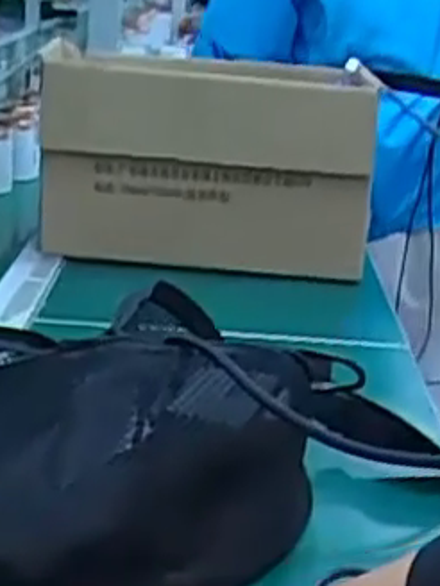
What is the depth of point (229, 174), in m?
0.961
